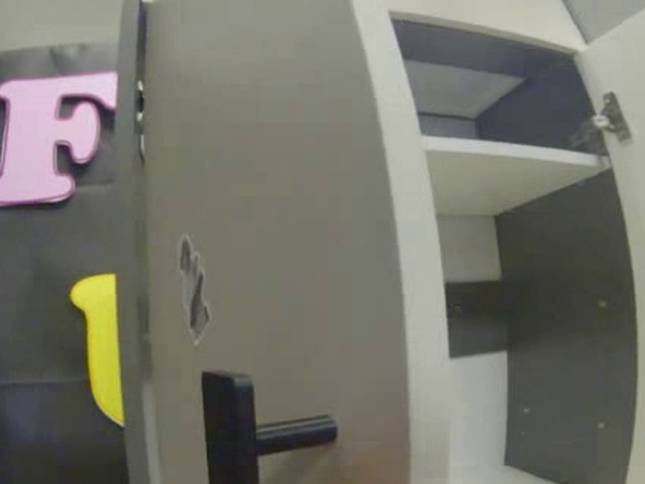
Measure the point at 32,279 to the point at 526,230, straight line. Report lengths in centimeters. 48.7 centimeters
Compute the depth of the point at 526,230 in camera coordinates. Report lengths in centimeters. 41.3 centimeters
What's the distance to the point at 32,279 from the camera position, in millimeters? 446 millimeters
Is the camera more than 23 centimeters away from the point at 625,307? yes
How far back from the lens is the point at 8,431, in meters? 0.404 meters
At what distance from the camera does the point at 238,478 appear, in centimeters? 10.9 centimeters
